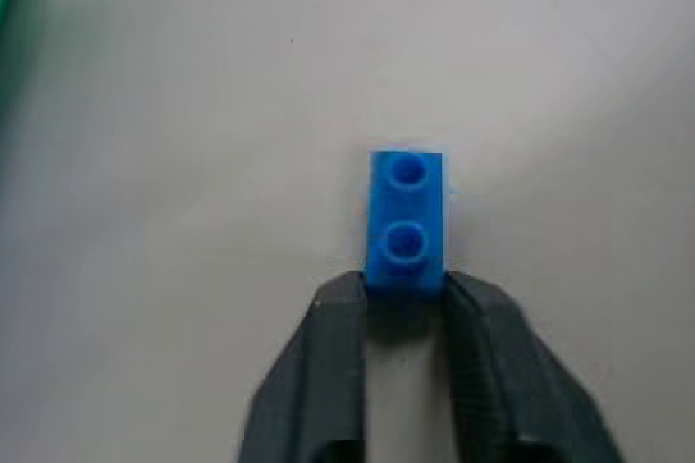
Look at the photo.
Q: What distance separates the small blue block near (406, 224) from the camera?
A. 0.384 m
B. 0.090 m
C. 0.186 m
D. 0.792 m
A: B.
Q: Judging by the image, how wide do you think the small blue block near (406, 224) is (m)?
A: 0.014 m
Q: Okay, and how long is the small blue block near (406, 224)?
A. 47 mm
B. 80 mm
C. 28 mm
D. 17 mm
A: C.
